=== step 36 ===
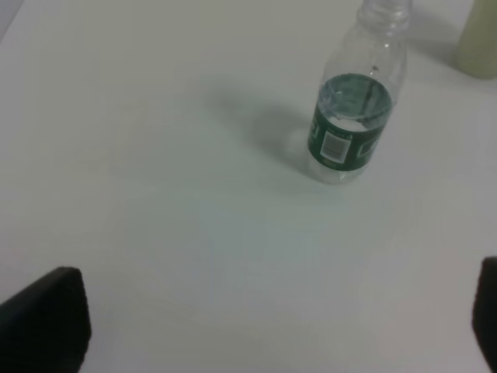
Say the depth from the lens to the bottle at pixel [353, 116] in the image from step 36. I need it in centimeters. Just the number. 34.4
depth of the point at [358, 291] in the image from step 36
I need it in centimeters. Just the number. 34.9
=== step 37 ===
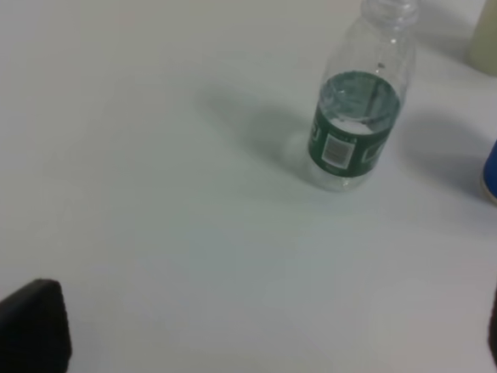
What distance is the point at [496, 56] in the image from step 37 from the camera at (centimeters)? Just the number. 48.8
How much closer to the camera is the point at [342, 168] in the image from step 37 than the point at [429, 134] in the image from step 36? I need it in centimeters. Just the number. 6.7
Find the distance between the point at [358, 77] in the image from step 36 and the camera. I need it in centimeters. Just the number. 33.0
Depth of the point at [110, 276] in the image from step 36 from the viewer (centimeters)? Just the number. 34.8
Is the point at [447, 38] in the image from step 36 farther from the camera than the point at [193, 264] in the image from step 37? yes
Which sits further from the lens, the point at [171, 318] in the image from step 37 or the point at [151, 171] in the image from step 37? point at [151, 171] in the image from step 37
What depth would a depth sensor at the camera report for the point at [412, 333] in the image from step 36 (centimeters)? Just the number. 33.1
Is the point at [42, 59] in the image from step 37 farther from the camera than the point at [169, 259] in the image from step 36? yes
